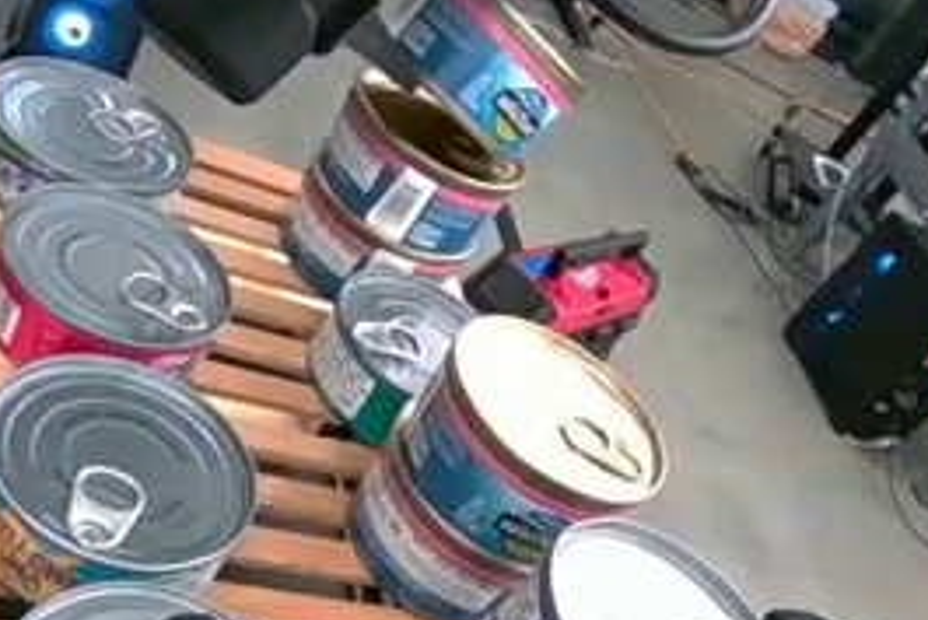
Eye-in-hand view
<question>Looking at the picture, what's the actual width of the blue-labelled tin at 488,61?</question>
<answer>~4.2 cm</answer>
<question>What is the length of the blue-labelled tin at 488,61 at its widest or tallest, whichever is longer?</question>
<answer>~6.9 cm</answer>
<question>Give the depth of the blue-labelled can at 534,439 relative to the camera.</question>
<answer>~37.0 cm</answer>
<question>In this picture, how far from the camera is the blue-labelled tin at 488,61?</question>
<answer>~44.4 cm</answer>
